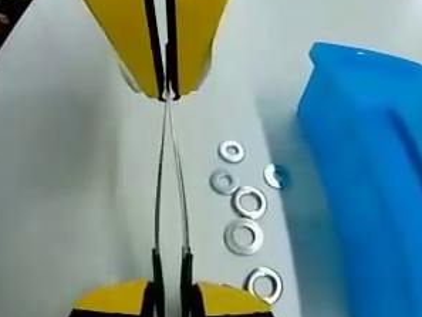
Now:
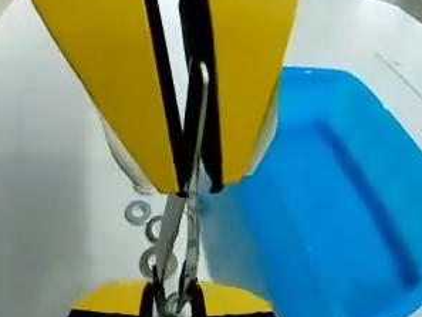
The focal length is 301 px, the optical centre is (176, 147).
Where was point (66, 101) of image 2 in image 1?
hidden
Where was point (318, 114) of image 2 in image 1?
[393, 105]
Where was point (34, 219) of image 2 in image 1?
[105, 183]
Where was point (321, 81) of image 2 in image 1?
[402, 72]
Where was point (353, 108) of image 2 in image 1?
out of view
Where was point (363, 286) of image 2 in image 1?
[419, 285]
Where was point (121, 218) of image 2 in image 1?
[201, 189]
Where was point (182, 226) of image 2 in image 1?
[264, 204]
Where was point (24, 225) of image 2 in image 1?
[93, 189]
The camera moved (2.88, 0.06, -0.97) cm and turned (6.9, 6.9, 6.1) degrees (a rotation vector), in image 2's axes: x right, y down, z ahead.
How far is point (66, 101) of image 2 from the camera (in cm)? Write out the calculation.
Match in image 1: hidden, so can't triangulate
Depth by eye: about 23.3 cm
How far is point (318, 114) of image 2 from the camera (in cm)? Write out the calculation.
Match in image 1: (393, 105)
Lens distortion: too large to triangulate
Depth by eye: about 22.6 cm
